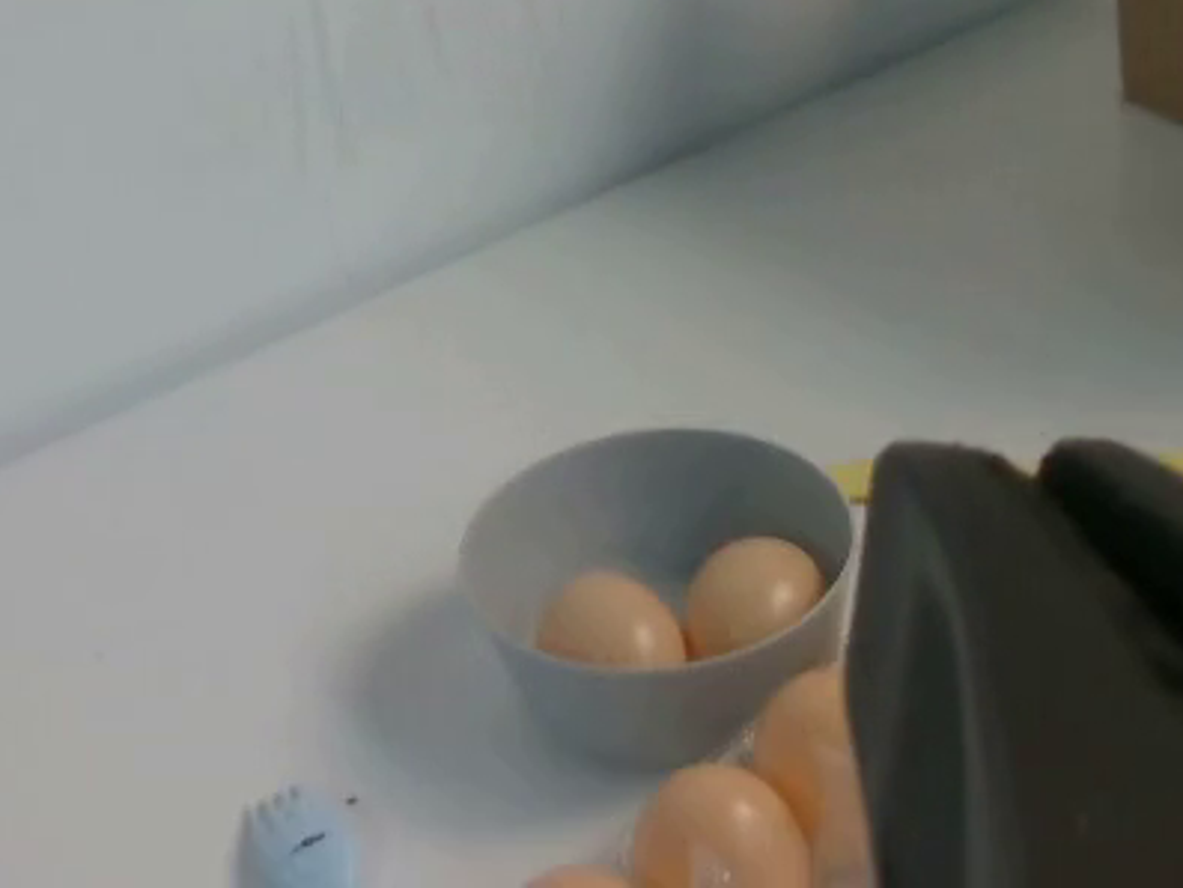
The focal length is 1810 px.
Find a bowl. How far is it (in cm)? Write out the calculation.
Pixel: (564, 517)
Edges: (506, 673), (839, 493)
Span in pixels = √((839 − 506)² + (673 − 493)²) = 379 px
Actual span ≈ 11.5 cm
Depth = focal length × actual span / span in pixels = 1810 × 11.5 / 379 = 54.9 cm
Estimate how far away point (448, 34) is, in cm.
80.7
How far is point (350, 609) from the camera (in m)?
0.635
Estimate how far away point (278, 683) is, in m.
0.606
